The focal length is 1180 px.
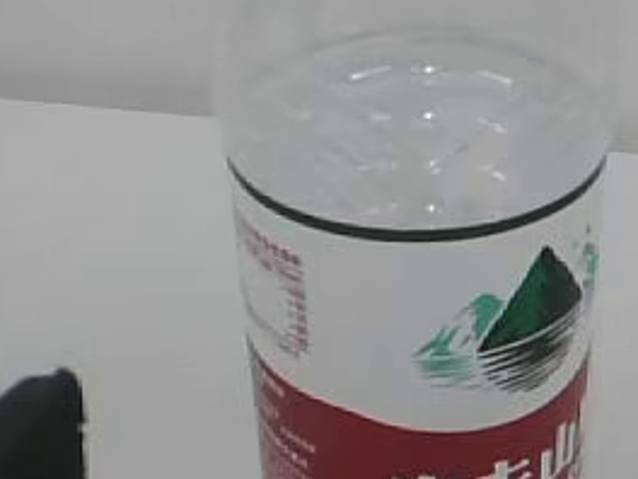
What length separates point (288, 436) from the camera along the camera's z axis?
20.8cm

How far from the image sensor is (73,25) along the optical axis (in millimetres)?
461

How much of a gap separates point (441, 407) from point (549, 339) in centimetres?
2.0

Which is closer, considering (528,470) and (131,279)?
(528,470)

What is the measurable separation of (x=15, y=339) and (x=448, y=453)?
190mm

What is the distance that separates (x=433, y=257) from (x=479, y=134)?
0.063 feet

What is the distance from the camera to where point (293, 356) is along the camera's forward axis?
19.4 centimetres

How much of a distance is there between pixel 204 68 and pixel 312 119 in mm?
293

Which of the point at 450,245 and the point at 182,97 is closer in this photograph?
the point at 450,245

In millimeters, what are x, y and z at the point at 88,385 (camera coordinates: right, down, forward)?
(-63, 40, 334)

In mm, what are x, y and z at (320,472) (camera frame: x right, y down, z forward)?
(0, 40, 206)

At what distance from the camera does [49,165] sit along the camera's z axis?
0.428 meters

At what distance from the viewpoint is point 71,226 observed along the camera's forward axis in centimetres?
39.7

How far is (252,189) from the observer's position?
7.17 inches

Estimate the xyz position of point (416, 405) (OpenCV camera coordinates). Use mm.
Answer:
(16, 26, 189)

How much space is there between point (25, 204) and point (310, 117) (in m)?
0.255

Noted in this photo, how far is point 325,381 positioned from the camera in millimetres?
192

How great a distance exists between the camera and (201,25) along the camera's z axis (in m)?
0.446

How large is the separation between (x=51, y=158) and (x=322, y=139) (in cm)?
27.8

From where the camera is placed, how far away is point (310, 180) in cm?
17.3

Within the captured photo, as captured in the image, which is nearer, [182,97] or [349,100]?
[349,100]
